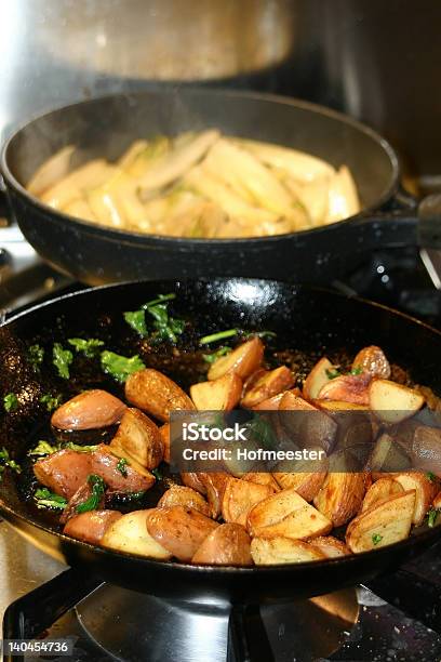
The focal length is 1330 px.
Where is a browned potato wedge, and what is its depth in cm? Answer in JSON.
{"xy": [286, 517], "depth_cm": 72.8}
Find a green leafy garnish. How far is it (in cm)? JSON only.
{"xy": [120, 365], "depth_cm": 88.3}
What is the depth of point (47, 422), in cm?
83.3
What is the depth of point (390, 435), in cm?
82.0
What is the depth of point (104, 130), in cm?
114.1
